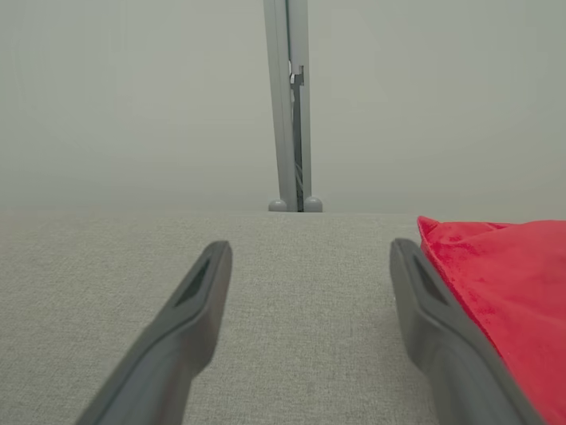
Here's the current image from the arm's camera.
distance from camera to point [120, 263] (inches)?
16.7 in.

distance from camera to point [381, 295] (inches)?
13.8 in.

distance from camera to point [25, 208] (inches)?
36.7 in.

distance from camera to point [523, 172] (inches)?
28.7 in.

